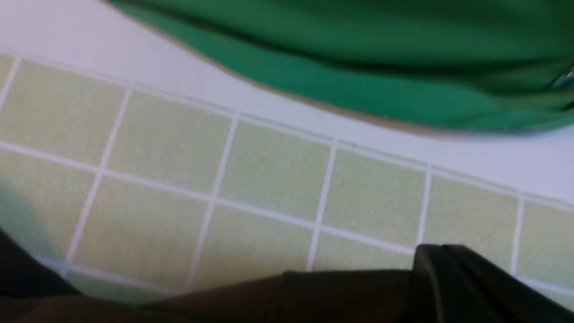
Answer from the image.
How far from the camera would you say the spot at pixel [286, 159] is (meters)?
0.189 m
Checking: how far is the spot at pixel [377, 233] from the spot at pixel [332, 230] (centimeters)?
2.1 cm
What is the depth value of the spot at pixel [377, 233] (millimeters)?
188 mm
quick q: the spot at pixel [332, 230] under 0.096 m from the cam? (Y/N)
N
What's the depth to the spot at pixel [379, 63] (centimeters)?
18.9 cm
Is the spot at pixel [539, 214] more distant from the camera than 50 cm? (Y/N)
N
